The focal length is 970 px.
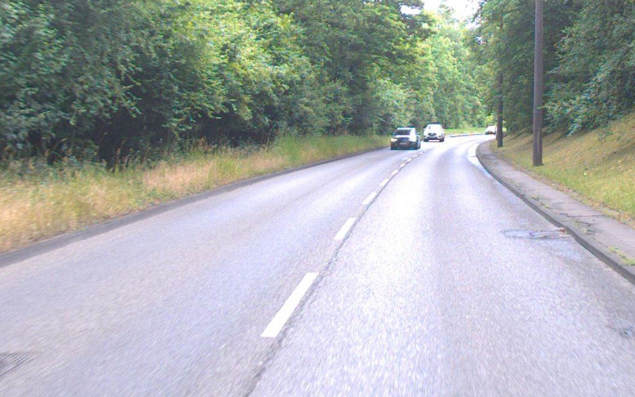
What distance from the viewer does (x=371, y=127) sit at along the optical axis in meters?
71.6

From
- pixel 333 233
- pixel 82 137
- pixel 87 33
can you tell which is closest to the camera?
pixel 333 233

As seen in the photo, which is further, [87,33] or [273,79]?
[273,79]

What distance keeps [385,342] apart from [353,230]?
24.5 feet

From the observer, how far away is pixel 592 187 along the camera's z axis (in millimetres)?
20683

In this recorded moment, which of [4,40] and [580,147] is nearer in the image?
[4,40]

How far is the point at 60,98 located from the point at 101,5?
3581mm

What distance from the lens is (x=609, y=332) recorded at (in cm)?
731

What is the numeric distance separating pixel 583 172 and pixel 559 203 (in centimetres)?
696

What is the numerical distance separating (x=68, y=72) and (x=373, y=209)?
6215 mm

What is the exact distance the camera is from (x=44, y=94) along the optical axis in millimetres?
18372

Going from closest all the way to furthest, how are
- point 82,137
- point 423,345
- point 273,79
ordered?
point 423,345, point 82,137, point 273,79

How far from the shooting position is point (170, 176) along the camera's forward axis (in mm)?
19742

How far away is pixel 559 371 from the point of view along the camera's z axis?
623 centimetres

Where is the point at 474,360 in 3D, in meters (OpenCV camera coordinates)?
(1.07, 1.05, 6.58)

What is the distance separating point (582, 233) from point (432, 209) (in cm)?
527

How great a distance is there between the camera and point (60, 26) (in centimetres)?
1612

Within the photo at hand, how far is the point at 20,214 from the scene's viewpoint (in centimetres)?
1235

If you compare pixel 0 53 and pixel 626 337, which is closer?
pixel 626 337

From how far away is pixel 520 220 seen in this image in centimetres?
1633

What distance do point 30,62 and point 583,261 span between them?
8.64m

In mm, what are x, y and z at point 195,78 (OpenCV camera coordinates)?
(-2832, -2689, 23030)

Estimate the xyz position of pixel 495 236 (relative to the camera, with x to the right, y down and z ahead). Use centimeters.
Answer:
(254, 52, 1380)
